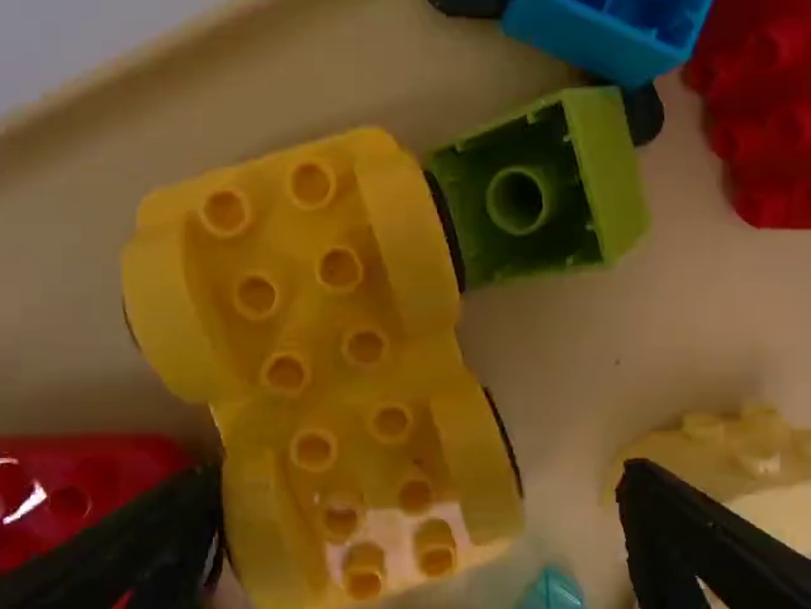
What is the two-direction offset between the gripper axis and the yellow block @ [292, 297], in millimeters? It's 24 mm to the left and 34 mm up.
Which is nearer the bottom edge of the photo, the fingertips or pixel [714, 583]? Pixel [714, 583] is nearer the bottom of the photo than the fingertips.
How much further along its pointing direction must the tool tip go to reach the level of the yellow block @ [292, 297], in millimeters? Estimated 14 mm.
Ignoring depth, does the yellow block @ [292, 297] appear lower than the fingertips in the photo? No.
